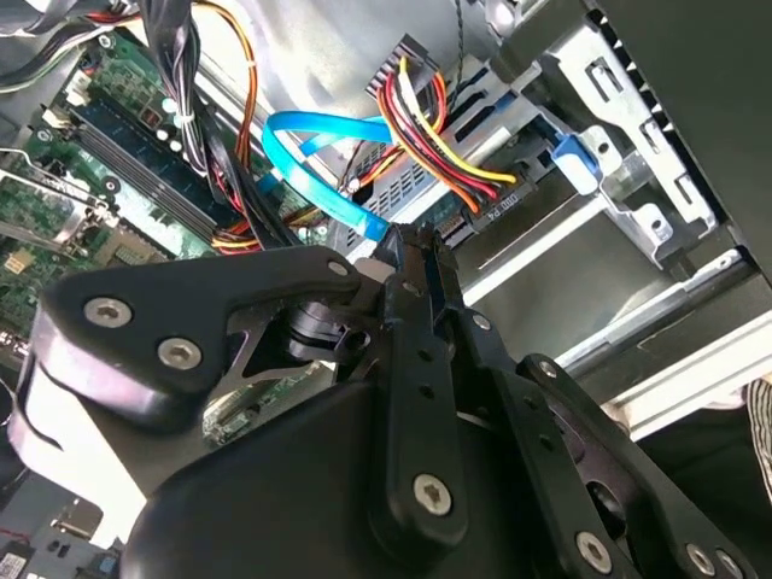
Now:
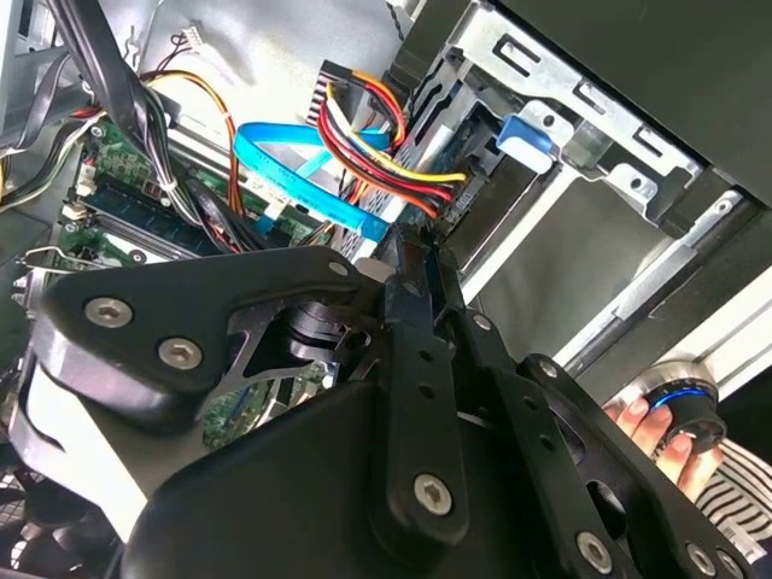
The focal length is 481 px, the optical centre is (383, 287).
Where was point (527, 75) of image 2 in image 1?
[607, 100]
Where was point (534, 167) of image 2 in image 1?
[578, 186]
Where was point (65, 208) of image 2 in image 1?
[47, 113]
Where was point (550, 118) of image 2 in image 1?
[605, 146]
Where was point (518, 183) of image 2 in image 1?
[554, 198]
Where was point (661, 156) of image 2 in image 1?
[691, 204]
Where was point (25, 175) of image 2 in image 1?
[6, 66]
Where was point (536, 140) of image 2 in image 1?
[587, 162]
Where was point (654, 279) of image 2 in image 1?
[648, 314]
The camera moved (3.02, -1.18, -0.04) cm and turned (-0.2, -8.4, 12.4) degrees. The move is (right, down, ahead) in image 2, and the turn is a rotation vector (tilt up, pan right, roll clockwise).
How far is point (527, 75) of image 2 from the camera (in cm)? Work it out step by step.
Same point in image 1: (607, 100)
Lens distortion: small
Without the rotation = (607, 100) rotated by (0.2, 8.4, -12.4) degrees = (648, 28)
Shift in x = 648 − 527 = 121 px
Pixels from centre = 648 − 383 = 265 px
Depth = (focal length × move right − pixels from centre × move ahead) / shift = (481 × 3.02 − 265 × (-0.04)) / 121 = (1452.62 − (-10.6)) / 121 = 1463.22 / 121 = 12.1 cm
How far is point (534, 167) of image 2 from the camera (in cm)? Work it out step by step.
Same point in image 1: (578, 186)
Lens distortion: small
Without the rotation = (578, 186) rotated by (0.2, 8.4, -12.4) degrees = (636, 127)
Shift in x = 636 − 534 = 102 px
Pixels from centre = 636 − 383 = 253 px
Depth = (focal length × move right − pixels from centre × move ahead) / shift = (481 × 3.02 − 253 × (-0.04)) / 102 = (1452.62 − (-10.12)) / 102 = 1462.74 / 102 = 14.3 cm
